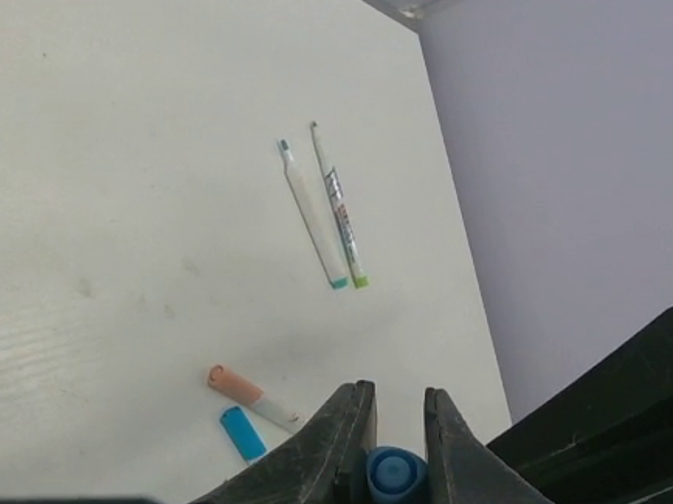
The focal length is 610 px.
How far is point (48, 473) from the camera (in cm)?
24.4
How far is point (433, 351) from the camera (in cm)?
58.5
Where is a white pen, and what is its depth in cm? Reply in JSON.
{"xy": [321, 236], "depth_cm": 44.8}
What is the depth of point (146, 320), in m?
0.301
